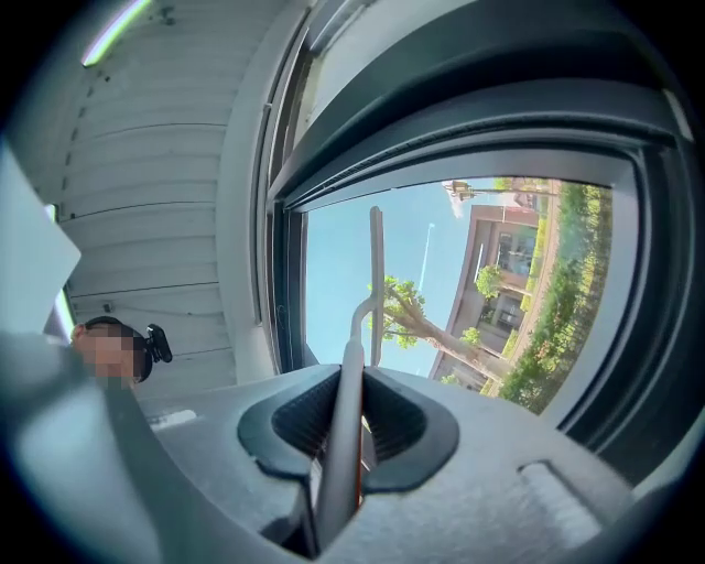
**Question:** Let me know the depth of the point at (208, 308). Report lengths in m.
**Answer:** 1.239 m

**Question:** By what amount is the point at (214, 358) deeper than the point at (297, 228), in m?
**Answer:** 0.764 m

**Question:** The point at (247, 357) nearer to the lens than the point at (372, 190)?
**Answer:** no

